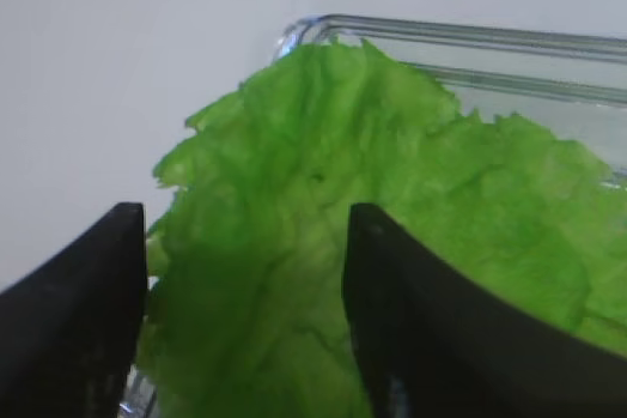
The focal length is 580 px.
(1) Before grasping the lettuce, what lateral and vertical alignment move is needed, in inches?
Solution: right: 0.9, then up: 0.6
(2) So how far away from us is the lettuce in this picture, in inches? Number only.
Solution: 5.8
